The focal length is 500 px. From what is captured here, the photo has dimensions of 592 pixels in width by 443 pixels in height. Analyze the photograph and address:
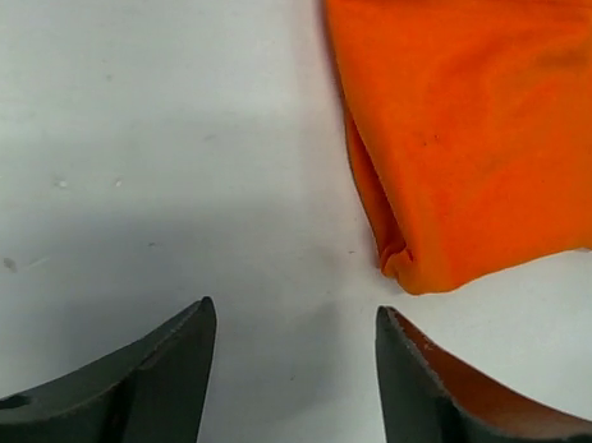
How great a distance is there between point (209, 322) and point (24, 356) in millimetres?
48

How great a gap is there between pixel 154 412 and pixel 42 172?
7.3 cm

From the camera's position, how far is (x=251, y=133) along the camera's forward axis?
16.3 cm

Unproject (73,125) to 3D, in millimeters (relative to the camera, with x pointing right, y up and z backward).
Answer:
(-59, 25, -136)

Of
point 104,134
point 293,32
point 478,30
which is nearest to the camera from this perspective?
point 104,134

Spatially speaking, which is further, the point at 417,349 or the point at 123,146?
the point at 123,146

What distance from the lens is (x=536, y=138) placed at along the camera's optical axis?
0.21m

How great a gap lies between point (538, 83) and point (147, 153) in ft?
0.55

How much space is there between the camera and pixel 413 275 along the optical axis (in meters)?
0.18

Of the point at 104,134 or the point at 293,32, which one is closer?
the point at 104,134

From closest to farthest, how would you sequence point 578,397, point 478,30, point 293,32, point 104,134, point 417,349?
point 417,349
point 104,134
point 293,32
point 478,30
point 578,397

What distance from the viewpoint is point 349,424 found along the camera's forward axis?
18.7cm

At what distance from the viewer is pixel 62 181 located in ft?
0.44

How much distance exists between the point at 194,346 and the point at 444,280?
0.341ft

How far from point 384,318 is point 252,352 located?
0.176ft

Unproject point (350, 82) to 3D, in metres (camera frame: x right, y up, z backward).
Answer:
(0.019, 0.046, -0.170)

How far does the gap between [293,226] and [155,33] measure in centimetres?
7.2

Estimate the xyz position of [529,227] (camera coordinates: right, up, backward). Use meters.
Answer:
(0.103, -0.003, -0.215)

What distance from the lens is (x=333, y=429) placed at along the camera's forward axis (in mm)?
183

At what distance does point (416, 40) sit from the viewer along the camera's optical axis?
180 mm

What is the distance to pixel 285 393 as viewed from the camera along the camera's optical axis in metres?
0.17

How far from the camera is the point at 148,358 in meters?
0.10

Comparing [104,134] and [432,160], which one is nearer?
[104,134]
